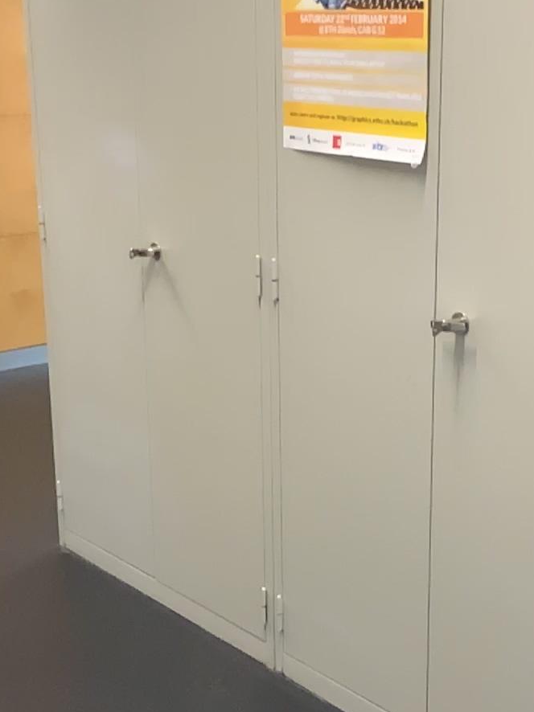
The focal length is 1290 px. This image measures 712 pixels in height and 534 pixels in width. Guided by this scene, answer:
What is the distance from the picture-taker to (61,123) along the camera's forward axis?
3.38m

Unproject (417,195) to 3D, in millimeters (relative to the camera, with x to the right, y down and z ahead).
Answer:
(282, -300, 2405)

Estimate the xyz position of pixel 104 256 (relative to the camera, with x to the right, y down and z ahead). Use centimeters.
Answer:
(-42, -26, 335)

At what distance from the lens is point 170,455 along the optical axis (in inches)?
128

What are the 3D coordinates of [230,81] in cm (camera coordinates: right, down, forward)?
(-8, -59, 279)

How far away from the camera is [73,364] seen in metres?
3.57

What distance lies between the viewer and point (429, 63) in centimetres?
231

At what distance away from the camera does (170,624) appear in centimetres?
327

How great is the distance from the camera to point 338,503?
108 inches

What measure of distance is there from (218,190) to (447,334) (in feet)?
2.47

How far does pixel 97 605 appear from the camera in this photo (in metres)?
3.37

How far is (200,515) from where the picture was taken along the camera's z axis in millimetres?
3191

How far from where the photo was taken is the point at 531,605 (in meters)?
2.36
